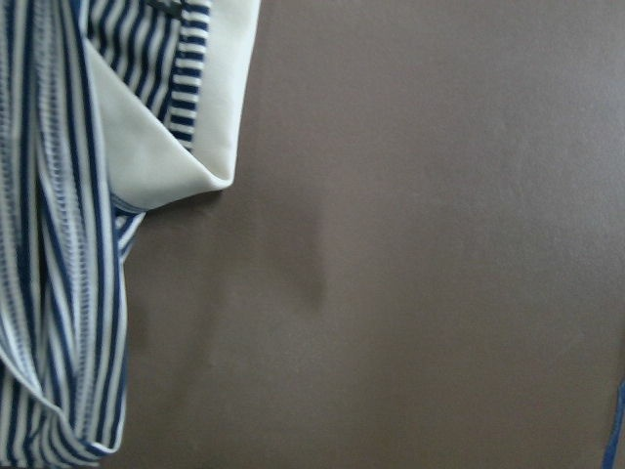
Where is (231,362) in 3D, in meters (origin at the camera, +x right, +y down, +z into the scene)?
(-0.039, 0.062, 0.217)

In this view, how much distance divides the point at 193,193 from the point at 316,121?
0.069m

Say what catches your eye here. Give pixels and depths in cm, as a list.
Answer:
- collar (186, 117): 19.3 cm

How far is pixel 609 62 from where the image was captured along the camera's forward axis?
0.264 m

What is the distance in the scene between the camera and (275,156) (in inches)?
8.42

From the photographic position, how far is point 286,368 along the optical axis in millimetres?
225

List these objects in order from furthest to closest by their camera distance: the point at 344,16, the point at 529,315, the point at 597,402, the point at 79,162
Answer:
the point at 597,402
the point at 529,315
the point at 344,16
the point at 79,162

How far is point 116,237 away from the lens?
18.7cm

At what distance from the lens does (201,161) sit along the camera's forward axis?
0.197 meters

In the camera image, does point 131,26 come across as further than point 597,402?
No

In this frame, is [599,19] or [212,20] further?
[599,19]

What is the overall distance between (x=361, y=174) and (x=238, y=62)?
0.257 ft

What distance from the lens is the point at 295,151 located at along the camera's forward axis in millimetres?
216

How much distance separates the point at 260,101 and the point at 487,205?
0.136 m

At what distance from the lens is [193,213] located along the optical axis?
0.676 feet

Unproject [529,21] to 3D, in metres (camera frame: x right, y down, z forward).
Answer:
(0.118, -0.116, 0.246)

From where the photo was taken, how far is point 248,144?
21.0 cm

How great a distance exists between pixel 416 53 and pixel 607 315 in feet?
0.662
